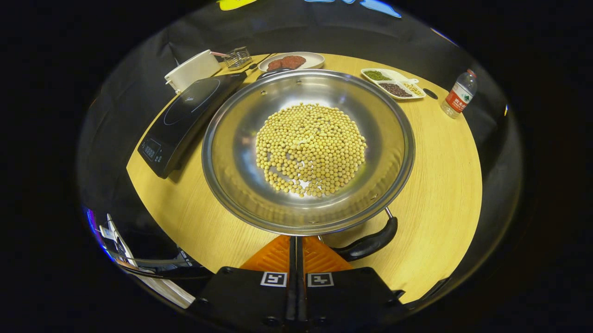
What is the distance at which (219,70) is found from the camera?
0.479m

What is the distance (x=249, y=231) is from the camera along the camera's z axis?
19.0cm

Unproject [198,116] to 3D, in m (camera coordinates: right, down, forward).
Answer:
(-0.210, -0.128, 0.242)

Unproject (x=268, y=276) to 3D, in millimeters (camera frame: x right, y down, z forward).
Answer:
(-17, 67, 61)

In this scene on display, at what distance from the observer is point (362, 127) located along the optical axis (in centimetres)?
19.6

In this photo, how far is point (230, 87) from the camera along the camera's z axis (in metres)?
0.282

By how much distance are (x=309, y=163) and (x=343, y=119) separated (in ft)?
0.320

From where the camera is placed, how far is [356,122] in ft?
0.663

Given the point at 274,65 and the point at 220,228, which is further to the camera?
the point at 274,65

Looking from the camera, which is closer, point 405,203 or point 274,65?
point 405,203

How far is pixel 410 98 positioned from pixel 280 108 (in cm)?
30.4

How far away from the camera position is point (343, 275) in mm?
60

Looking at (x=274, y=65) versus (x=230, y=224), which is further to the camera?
(x=274, y=65)

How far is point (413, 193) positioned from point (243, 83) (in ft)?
1.703

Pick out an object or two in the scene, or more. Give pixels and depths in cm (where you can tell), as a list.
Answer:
- induction cooktop [180,115]: 25.6 cm
- wooden table [444,185]
- pot [231,185]

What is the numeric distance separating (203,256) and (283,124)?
293 millimetres

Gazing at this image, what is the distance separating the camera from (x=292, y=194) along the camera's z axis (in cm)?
18.2

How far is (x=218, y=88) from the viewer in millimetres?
279
